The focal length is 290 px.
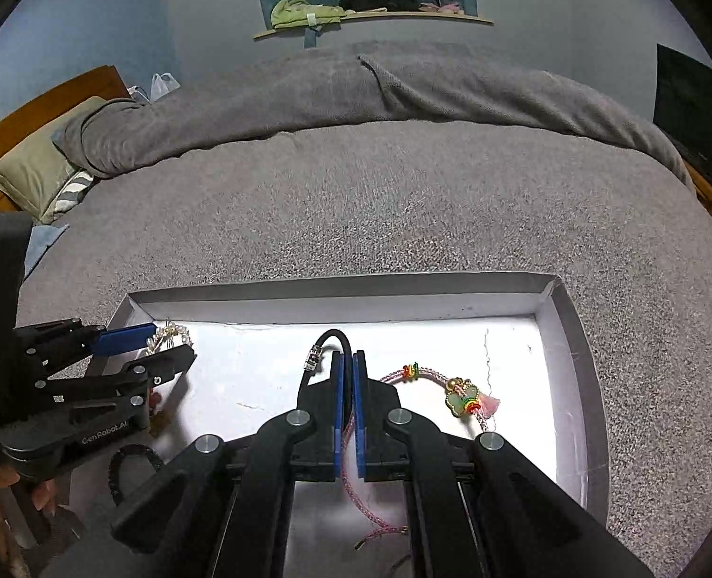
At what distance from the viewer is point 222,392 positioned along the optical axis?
153 millimetres

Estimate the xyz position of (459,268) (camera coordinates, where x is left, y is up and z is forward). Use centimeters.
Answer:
(-7.1, 1.4, 19.2)

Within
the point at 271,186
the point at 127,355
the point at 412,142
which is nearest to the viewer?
the point at 127,355

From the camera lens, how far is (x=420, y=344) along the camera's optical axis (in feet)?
0.50

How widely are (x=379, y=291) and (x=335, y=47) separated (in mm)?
1060

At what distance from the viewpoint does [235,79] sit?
2.342ft

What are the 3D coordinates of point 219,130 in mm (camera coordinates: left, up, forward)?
(280, 331, 491)

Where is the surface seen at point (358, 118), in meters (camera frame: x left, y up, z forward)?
(-0.007, 0.297, 0.444)

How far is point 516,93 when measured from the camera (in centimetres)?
36.6

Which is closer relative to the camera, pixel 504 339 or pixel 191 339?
pixel 504 339

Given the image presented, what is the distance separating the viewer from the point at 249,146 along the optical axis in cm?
45.6

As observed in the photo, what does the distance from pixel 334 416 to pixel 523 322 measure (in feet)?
0.40

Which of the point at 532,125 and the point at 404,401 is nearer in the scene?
the point at 404,401

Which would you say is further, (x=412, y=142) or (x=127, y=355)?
(x=412, y=142)

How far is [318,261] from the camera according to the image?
0.22 meters

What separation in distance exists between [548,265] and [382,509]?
0.633 feet

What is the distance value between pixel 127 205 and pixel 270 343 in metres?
0.48

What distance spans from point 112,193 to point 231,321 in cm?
65.7

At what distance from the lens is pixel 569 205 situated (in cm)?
22.9

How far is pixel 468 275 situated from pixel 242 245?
0.20 meters

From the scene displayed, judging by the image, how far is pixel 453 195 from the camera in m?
0.26

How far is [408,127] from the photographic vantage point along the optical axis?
403 mm

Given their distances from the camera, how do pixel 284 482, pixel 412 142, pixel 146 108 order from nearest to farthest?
pixel 284 482 < pixel 412 142 < pixel 146 108
